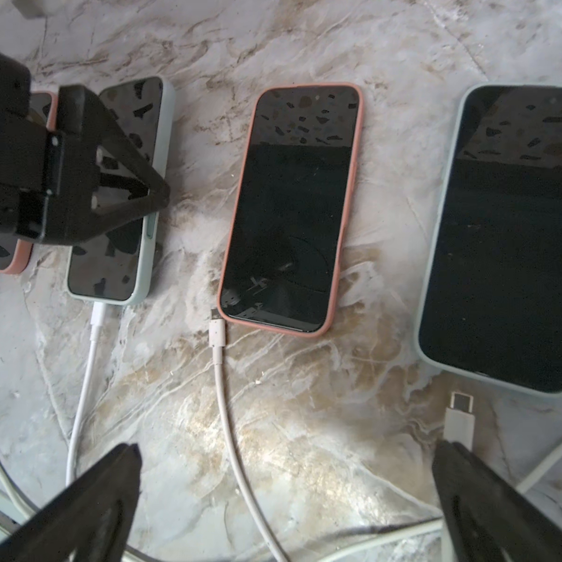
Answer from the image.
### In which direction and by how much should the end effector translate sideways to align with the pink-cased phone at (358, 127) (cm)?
Right 3.9 cm

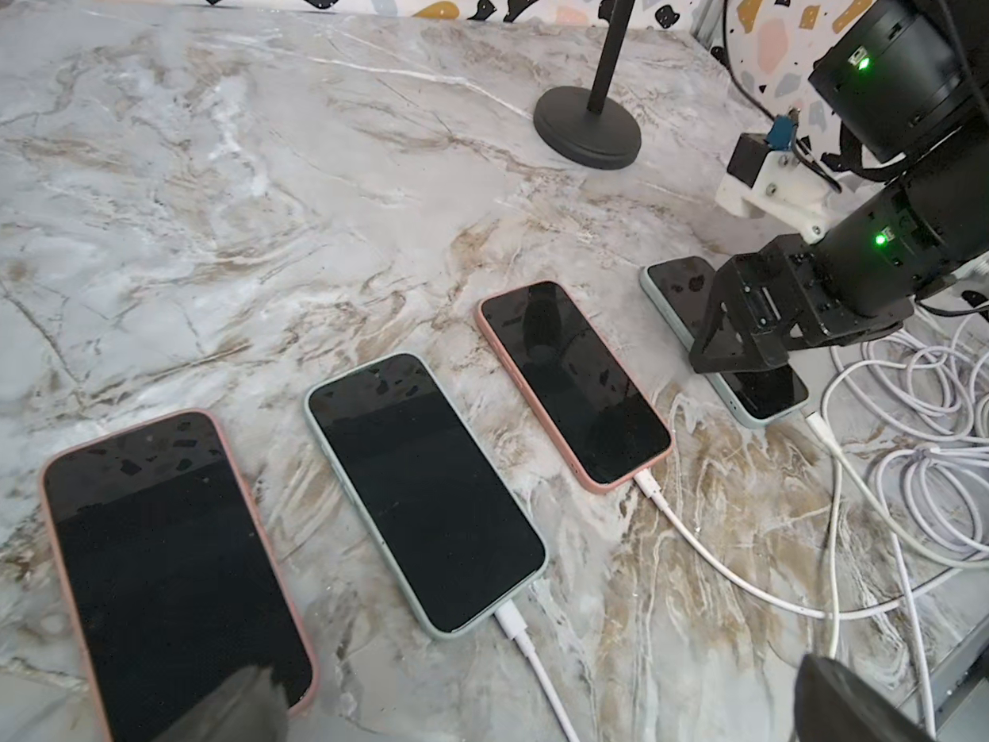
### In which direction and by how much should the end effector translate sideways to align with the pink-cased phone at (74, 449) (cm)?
Left 21.0 cm

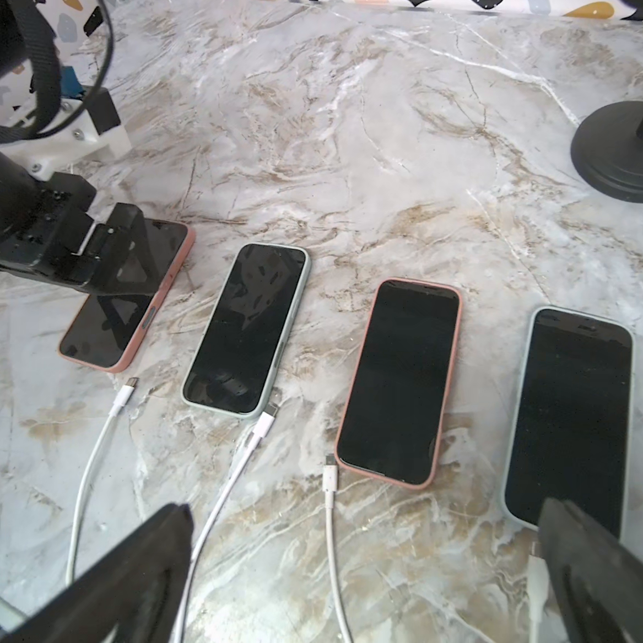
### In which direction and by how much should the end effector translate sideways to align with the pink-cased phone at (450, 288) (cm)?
Right 6.4 cm

